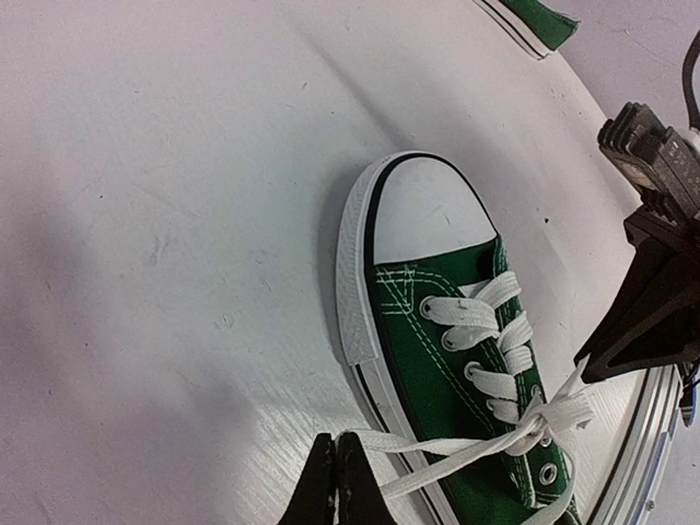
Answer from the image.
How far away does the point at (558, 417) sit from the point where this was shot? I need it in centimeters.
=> around 11.3 cm
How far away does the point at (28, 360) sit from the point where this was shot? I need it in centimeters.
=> around 10.6 cm
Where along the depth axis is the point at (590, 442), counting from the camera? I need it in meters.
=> around 0.215 m
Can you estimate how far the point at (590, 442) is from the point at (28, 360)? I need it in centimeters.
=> around 34.6 cm
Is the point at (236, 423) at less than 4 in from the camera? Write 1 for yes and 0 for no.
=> 0
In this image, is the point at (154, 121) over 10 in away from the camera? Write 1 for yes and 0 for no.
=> 0
